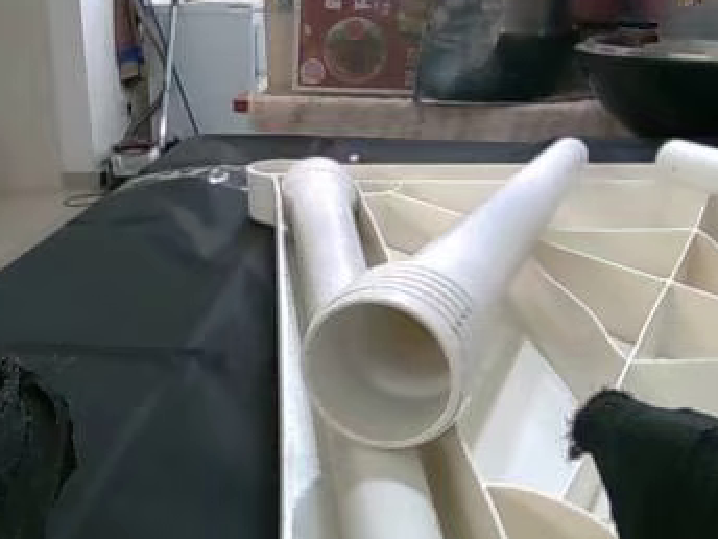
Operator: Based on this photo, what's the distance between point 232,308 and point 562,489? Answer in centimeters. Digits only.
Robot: 21.0
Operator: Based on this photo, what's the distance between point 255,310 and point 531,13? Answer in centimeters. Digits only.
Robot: 90.9
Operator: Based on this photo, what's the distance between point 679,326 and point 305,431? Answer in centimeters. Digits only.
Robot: 18.7
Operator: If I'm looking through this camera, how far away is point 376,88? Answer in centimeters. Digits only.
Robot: 124.8
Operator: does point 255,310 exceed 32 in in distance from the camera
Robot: No
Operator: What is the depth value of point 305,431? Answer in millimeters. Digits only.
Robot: 269
